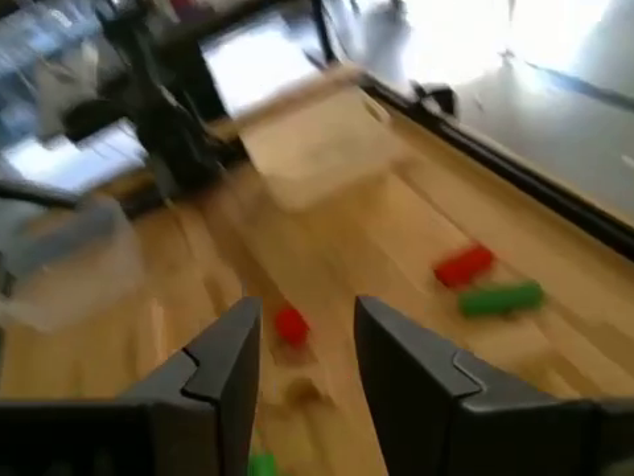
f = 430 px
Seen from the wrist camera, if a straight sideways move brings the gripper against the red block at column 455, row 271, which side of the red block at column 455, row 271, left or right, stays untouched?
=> right
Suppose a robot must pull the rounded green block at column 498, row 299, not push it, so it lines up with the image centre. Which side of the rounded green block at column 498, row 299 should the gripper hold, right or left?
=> left
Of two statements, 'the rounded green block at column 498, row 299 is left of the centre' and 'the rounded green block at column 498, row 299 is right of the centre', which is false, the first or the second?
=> the first
